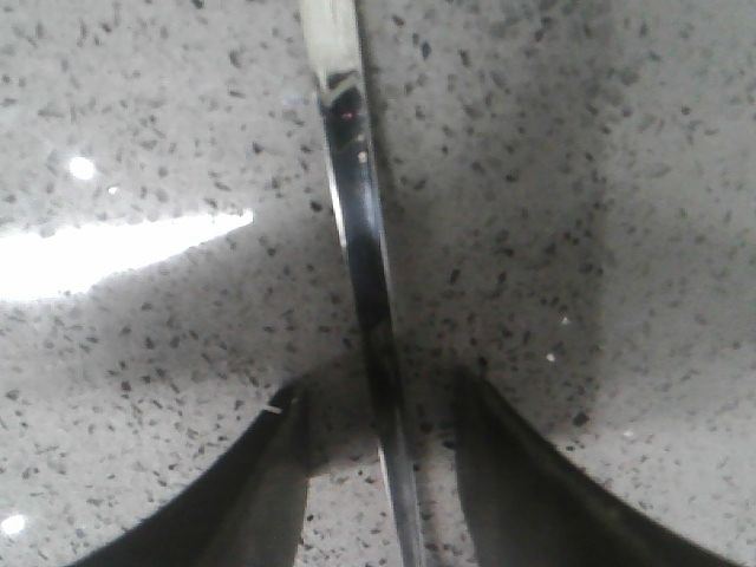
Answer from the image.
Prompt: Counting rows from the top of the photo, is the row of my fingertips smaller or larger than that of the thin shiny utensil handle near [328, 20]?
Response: Larger.

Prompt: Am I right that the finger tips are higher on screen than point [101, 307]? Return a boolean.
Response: False.

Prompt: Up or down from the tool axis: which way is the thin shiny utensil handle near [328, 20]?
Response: Up.

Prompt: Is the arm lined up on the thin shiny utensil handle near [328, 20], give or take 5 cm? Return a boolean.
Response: False

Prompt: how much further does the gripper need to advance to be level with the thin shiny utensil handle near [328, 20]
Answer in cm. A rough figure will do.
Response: 1 cm.

